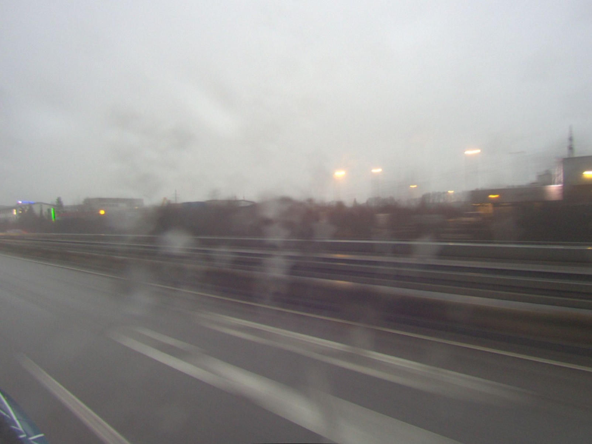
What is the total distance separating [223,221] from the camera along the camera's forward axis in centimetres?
3881

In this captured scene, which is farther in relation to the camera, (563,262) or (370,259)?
(370,259)

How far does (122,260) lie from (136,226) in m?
31.1

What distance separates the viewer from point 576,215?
1616cm

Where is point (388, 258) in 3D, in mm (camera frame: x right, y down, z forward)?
(1696, 647, 6769)

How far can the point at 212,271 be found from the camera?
1060 centimetres

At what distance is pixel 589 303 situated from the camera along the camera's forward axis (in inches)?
175

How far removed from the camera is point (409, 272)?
6035mm

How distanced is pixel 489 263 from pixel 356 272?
2.15 meters

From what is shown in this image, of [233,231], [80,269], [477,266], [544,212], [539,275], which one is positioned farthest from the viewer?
[233,231]

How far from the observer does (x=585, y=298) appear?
176 inches

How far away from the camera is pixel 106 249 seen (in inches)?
544

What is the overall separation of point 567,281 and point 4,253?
95.3 feet

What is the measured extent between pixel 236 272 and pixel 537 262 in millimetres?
6911

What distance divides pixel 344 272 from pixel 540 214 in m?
15.2

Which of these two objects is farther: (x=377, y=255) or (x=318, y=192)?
(x=318, y=192)

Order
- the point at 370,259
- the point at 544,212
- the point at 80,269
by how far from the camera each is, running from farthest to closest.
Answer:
the point at 544,212 → the point at 80,269 → the point at 370,259

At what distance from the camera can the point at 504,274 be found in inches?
223

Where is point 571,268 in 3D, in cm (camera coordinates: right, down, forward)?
(366, 59, 488)

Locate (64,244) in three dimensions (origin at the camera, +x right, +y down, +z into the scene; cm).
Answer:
(-1219, 113, 1960)

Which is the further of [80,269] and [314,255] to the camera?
[80,269]

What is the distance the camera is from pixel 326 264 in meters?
7.01

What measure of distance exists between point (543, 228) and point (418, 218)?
600 centimetres
